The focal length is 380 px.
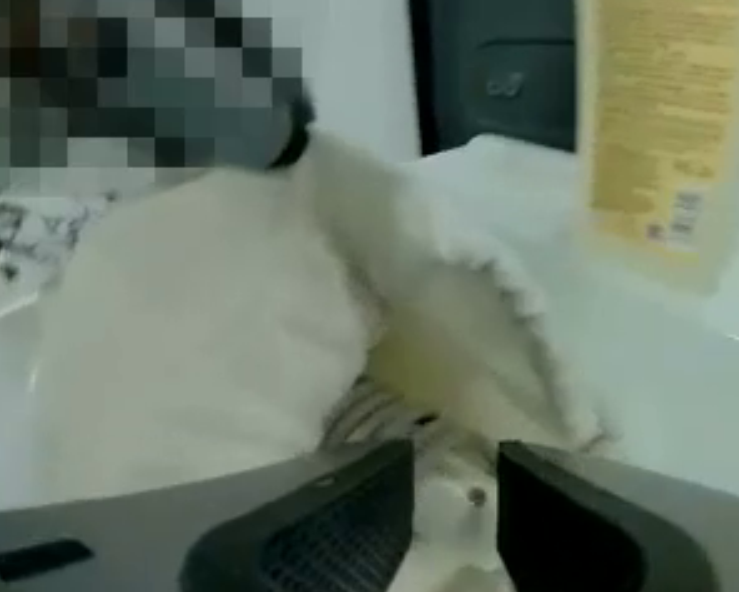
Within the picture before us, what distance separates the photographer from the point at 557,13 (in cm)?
32.8

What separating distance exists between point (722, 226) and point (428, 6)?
52.9 cm

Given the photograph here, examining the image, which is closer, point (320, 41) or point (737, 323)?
point (737, 323)

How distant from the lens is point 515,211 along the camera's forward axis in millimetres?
262

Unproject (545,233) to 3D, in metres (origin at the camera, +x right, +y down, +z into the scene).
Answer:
(0.119, -0.042, 0.235)

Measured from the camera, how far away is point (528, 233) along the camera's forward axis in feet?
0.787

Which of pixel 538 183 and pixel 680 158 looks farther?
pixel 538 183

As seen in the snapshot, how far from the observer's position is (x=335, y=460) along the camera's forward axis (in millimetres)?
98

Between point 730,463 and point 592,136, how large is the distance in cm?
19.7

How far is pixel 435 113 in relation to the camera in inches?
21.51

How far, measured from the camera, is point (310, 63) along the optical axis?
41.6cm

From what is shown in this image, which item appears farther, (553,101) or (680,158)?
(553,101)

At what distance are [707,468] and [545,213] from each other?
0.198 metres

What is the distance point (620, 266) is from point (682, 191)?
0.202ft

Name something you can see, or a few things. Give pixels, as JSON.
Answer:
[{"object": "bag", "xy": [190, 323]}]

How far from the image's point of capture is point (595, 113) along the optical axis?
6.03 inches

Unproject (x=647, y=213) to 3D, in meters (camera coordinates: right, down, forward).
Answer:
(0.142, -0.041, 0.156)

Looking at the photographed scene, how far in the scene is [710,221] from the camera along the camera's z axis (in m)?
0.130
